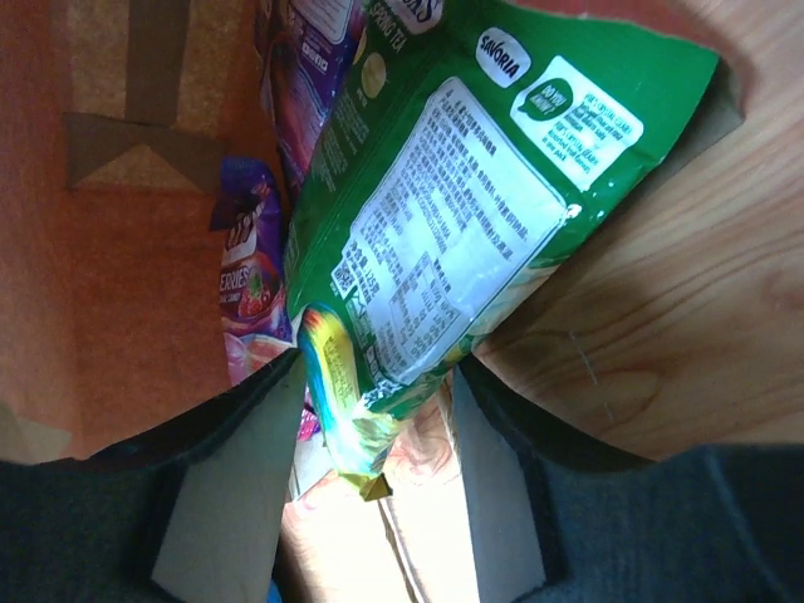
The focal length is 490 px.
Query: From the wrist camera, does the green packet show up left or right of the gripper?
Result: Right!
